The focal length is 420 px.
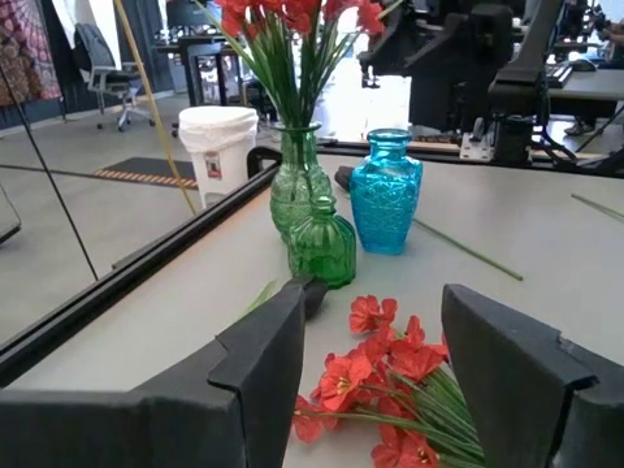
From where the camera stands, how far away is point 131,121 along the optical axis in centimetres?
503.5

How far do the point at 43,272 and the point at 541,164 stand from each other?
2.363 m

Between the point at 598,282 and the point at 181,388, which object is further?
the point at 598,282

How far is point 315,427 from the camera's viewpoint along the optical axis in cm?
26.0

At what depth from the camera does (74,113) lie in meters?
4.841

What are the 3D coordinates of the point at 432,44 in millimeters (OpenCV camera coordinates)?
(130, -203, 446)

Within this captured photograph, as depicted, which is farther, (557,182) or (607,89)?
(607,89)

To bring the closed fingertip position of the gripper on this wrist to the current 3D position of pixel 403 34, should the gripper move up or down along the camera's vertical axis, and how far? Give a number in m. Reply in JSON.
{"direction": "up", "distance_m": 0.262}

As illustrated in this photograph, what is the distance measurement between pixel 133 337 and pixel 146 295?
6.0 cm

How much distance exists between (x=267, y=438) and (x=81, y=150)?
180.43 inches

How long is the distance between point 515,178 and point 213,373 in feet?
2.271

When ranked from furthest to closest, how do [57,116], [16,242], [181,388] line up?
[57,116] > [16,242] > [181,388]

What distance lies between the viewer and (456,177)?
0.671 m

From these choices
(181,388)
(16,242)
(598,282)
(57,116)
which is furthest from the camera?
(57,116)

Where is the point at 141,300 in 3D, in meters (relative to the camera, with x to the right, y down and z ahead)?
(-0.159, 0.063, 0.401)

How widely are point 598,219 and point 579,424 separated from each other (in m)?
0.570

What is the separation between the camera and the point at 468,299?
9.1cm

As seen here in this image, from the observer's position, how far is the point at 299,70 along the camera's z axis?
0.412 meters

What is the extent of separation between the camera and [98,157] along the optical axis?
12.479 ft

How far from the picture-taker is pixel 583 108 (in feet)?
3.840

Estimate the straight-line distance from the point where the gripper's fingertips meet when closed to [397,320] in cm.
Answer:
26.1

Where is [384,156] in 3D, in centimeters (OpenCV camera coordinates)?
(7.4, -7.8, 42.5)

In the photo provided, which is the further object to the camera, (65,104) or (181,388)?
(65,104)

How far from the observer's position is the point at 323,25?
393 mm

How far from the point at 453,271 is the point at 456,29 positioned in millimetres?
252

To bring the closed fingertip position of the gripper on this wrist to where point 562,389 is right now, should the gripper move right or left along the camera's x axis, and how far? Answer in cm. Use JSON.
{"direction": "right", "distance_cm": 1.9}

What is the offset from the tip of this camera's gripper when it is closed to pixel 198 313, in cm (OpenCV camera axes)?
(-11.6, 5.1, 27.0)
